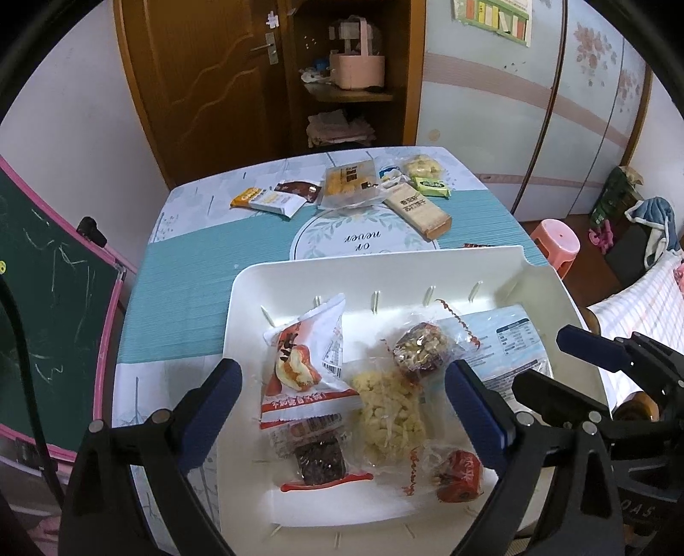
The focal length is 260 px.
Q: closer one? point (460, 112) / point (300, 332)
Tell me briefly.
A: The nearer to the camera, of point (460, 112) and point (300, 332), is point (300, 332).
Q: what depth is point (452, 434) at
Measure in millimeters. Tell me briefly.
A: In this image, the depth of point (452, 434) is roughly 187 mm.
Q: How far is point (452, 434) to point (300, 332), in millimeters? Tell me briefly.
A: As the crow flies, point (452, 434) to point (300, 332) is 158 mm.
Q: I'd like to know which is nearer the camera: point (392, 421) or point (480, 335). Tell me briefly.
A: Comparing point (392, 421) with point (480, 335), the nearer to the camera is point (392, 421).
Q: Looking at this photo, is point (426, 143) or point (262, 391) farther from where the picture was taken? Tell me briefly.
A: Of the pair point (426, 143) and point (262, 391), the one farther out is point (426, 143).
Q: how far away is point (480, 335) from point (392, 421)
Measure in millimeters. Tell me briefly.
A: The direct distance between point (392, 421) and point (480, 335) works out to 118 mm.
